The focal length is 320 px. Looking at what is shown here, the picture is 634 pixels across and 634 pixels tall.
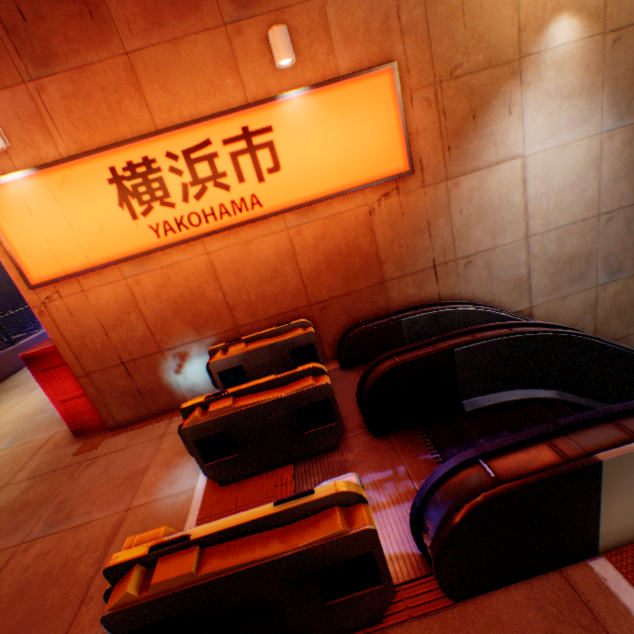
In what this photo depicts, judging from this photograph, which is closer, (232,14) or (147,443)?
(232,14)

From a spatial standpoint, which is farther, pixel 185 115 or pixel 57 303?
pixel 57 303

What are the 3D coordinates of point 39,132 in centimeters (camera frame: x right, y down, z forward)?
(-420, -279, 479)

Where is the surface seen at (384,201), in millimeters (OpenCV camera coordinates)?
(1228, -2089, 5738)

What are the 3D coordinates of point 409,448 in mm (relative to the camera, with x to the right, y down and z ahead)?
(1161, 1645, 3973)

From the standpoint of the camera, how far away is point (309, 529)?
2.24 meters

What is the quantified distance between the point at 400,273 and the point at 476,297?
178 centimetres

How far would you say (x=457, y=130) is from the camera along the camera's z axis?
5500mm

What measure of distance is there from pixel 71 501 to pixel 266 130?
650cm

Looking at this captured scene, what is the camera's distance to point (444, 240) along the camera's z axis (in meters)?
6.11

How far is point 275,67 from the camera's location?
489 centimetres

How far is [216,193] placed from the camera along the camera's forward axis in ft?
17.0

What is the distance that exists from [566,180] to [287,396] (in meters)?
6.56

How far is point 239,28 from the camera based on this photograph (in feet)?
15.4

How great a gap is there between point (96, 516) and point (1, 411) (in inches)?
315

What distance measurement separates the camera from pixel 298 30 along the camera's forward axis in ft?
15.7

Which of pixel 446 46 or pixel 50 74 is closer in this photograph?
pixel 50 74

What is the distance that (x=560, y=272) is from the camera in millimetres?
6637

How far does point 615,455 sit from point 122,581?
3.60m

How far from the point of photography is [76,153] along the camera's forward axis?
194 inches

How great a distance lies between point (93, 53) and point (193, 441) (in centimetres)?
565
